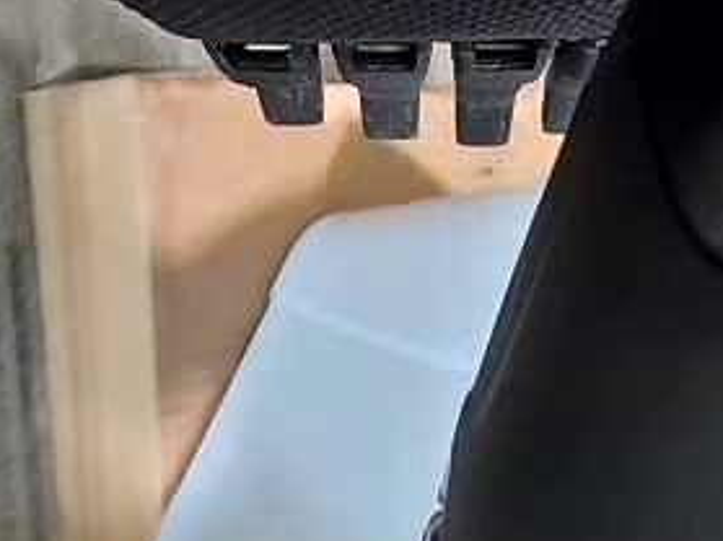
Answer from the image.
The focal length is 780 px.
### Taking 1.1 m as the threshold, is the point at column 379, row 200 beyond it from the camera?
no

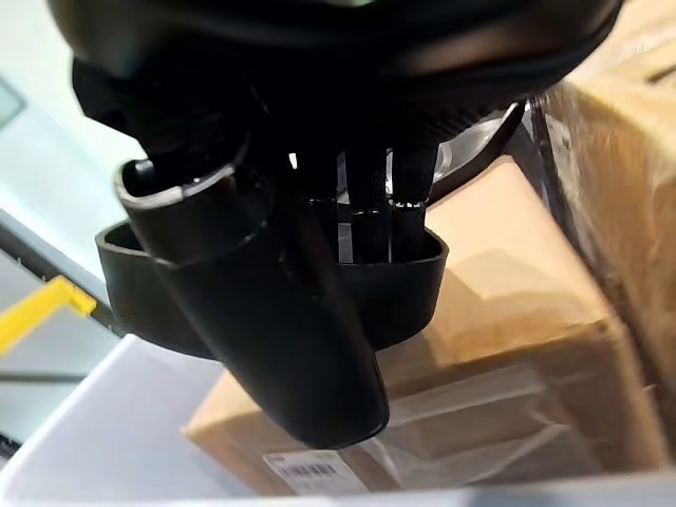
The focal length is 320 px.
### Taking 0.1 m as the threshold, is the point at column 301, row 426 beyond it from the camera?
no

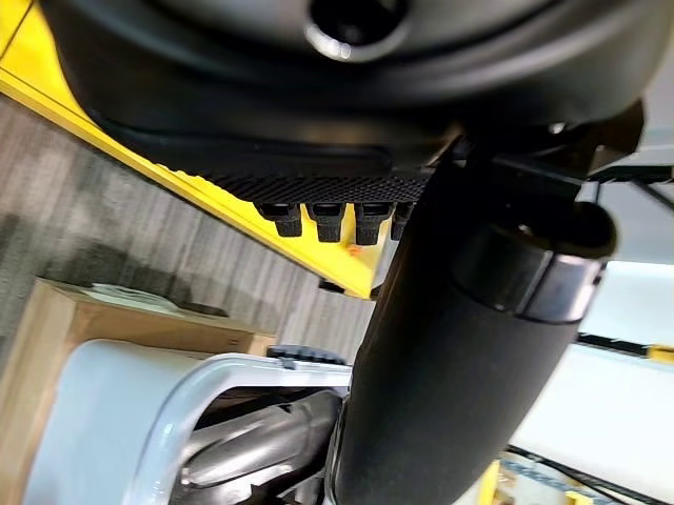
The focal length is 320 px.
### Taking 0.3 m as the threshold, is the point at column 16, row 335 beyond it from the camera?
yes

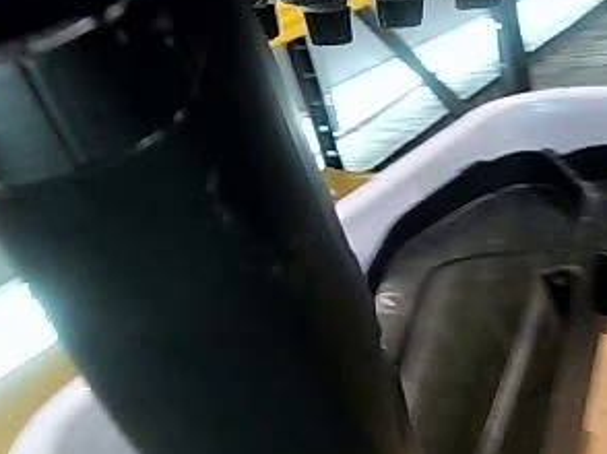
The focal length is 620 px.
### Taking 0.054 m as the threshold, is the point at column 341, row 331 beyond it from the camera?
yes

